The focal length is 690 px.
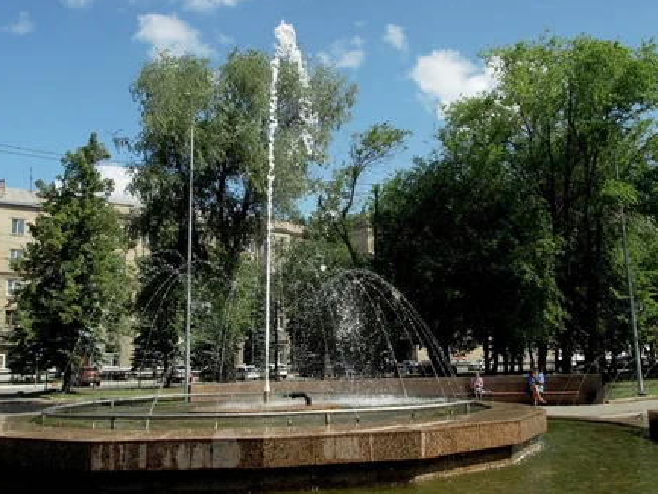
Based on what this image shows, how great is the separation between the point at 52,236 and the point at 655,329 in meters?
35.4

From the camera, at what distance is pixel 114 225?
108ft

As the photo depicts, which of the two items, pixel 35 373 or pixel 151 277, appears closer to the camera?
pixel 151 277

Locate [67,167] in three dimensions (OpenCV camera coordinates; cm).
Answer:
(-1258, -381, 3329)

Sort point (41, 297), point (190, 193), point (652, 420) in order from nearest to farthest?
point (652, 420) < point (190, 193) < point (41, 297)

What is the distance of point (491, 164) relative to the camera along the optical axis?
31585 mm

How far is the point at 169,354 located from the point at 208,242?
55.1ft

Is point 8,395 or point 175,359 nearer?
point 8,395

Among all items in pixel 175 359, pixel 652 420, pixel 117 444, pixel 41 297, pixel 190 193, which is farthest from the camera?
pixel 175 359

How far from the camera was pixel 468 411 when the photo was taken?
967cm

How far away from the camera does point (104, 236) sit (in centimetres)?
3218

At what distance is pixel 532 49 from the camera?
30.7m

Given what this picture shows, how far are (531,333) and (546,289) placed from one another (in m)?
1.91

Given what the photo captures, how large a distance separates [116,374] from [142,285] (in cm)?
2887

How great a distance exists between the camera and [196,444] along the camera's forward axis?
7.05 metres

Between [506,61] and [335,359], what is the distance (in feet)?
62.6

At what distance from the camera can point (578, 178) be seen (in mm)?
31276

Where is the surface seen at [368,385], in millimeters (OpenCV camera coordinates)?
(1235, 4316, 21582)

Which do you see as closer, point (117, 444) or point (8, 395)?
point (117, 444)

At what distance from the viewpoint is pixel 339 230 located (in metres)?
38.0

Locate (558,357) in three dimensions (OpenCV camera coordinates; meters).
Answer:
(14.05, 6.79, 42.03)

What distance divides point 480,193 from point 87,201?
60.5ft

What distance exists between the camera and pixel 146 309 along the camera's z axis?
28192 millimetres
